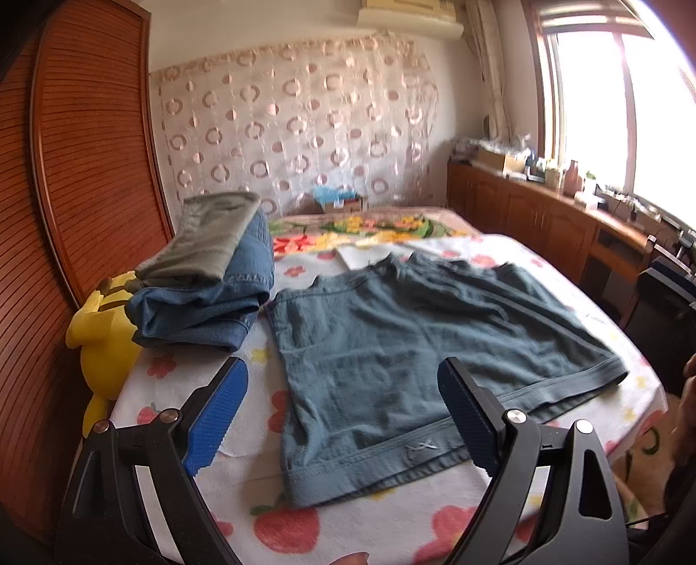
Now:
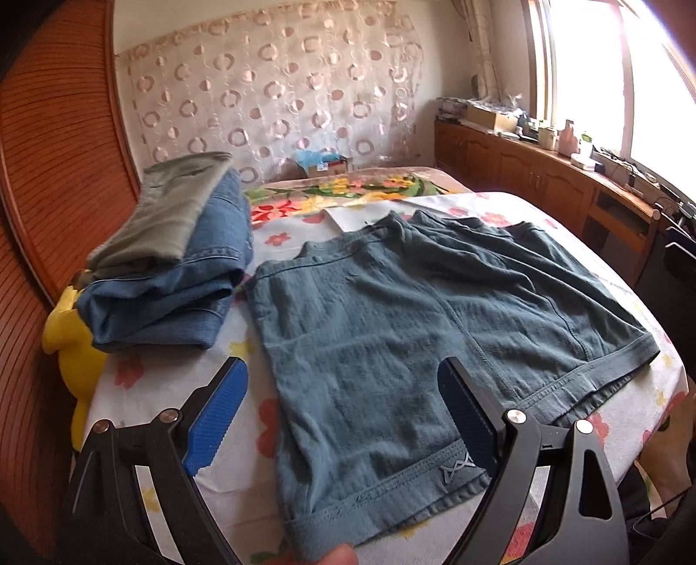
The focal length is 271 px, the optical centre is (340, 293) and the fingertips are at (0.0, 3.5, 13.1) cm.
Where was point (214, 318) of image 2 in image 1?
[242, 328]
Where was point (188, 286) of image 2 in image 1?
[225, 300]
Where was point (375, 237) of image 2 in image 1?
[375, 274]
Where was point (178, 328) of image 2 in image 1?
[212, 332]
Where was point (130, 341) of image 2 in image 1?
[170, 339]
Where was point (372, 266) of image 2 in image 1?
[370, 297]
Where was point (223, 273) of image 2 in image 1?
[253, 294]
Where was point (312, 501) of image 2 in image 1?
[306, 459]
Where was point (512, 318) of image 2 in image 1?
[480, 342]
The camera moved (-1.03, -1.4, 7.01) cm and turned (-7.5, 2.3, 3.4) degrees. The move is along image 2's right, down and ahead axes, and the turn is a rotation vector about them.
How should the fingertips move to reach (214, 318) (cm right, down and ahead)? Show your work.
Match in image 1: (242, 328)
Lens distortion: small
Corrected for the turn = (242, 328) rotated by (7.5, -2.3, -3.4) degrees = (232, 299)
Parallax in y = 299 - 318 = -19 px
Pixels from centre = 299 - 293 = 6 px
Depth = (focal length * move down - pixels from centre * move ahead) / parallax = (271 * (-1.4) - 6 * 7.01) / (-19) = (-379.4 - 42.06) / (-19) = -421.46 / (-19) = 22.2 cm
Right of the camera: about -11.2 cm
Down from the camera: about 2.2 cm
From the fingertips = (right, down, depth) - fingertips = (-11.2, 2.2, 22.2) - (0.0, 3.5, 13.1) = (-11.2, -1.3, 9.1) cm
If I closed now, would that point be between the fingertips? no
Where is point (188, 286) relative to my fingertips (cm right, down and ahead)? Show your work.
Match in image 1: (225, 300)
Lens distortion: too large to triangulate
Depth: about 19.6 cm
Right of the camera: about -12.4 cm
Down from the camera: about -0.6 cm
From the fingertips = (right, down, depth) - fingertips = (-12.4, -0.6, 19.6) - (0.0, 3.5, 13.1) = (-12.4, -4.1, 6.5) cm
If I closed now, would that point be between the fingertips? no
